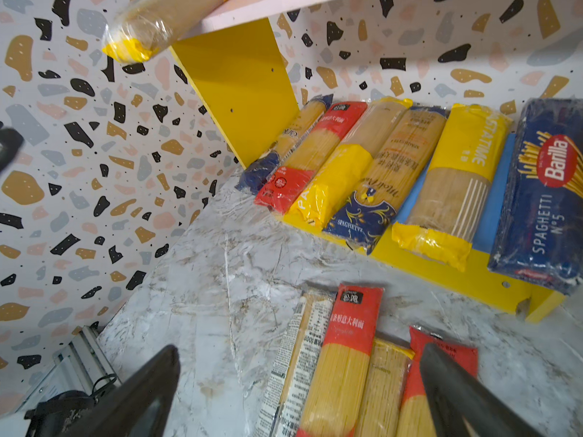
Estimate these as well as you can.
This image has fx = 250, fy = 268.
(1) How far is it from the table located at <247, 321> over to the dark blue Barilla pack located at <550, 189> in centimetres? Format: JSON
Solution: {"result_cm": 49.4}
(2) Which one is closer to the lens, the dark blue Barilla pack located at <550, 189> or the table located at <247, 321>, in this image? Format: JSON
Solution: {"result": "dark blue Barilla pack"}
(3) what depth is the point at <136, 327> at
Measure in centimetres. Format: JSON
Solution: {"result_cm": 59.8}
